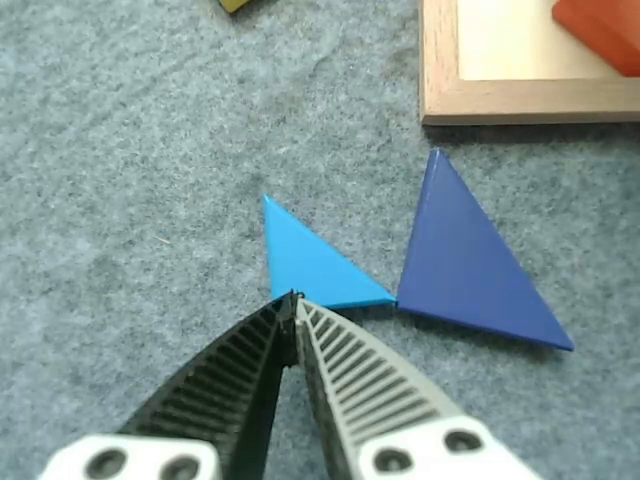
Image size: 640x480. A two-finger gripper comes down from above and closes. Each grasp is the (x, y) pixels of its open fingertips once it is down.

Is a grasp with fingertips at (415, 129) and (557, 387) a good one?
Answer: No

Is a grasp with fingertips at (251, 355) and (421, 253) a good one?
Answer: No

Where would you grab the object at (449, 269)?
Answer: [[360, 329], [534, 224]]

